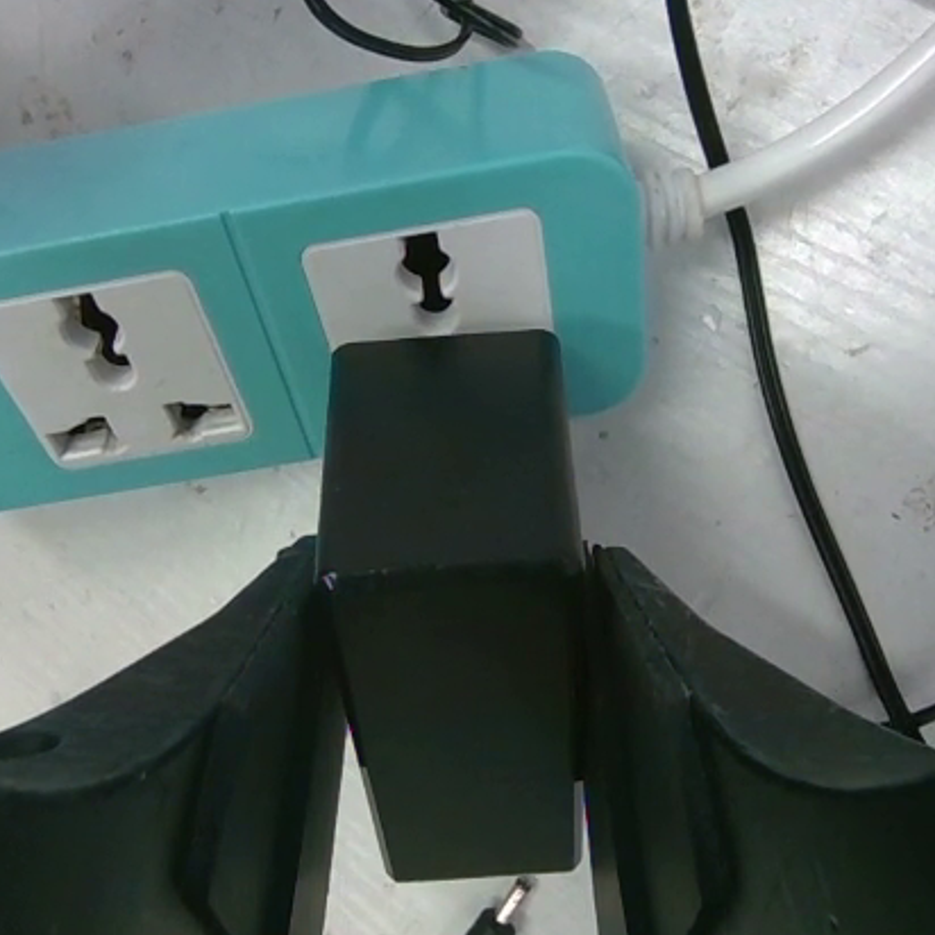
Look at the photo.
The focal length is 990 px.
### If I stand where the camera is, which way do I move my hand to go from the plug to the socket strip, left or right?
Left

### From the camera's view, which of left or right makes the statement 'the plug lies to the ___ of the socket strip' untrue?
Left

